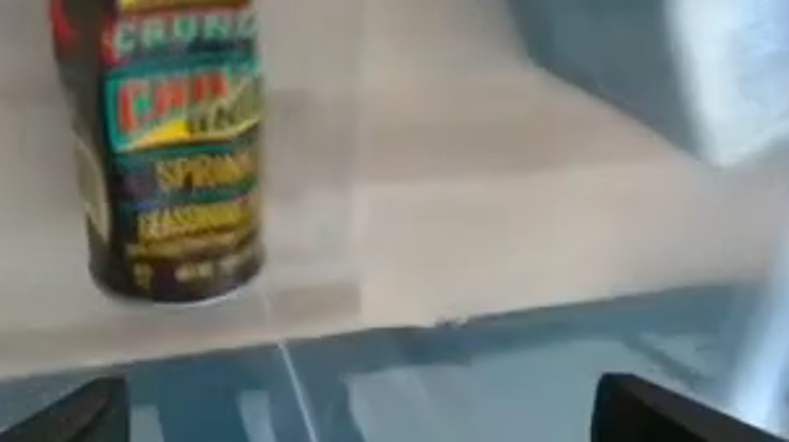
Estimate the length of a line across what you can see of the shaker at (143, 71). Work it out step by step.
Physical span: about 4.7 cm
Endpoints: (59, 76), (259, 66)
Span in pixels = sqrt((259 - 59)^2 + (76 - 66)^2) = 200 px
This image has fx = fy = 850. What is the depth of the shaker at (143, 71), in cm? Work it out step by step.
Distance from the camera = focal length * physical span / span in pixels = 850 * 4.7 / 200 = 20.0 cm
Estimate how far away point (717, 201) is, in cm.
33.1
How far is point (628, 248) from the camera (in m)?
0.33
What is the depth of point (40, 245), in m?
0.26
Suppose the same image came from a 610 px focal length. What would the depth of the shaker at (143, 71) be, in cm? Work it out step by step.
Distance from the camera = focal length * physical span / span in pixels = 610 * 4.7 / 200 = 14.3 cm
